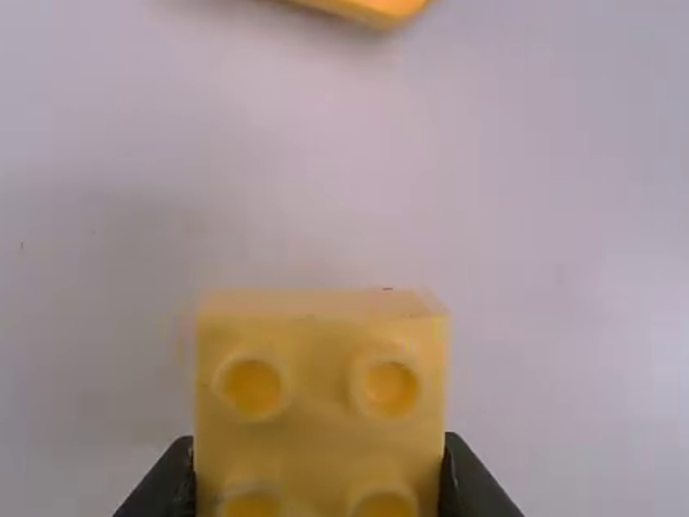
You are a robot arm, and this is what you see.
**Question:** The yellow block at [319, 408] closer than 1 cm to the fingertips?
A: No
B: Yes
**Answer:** A

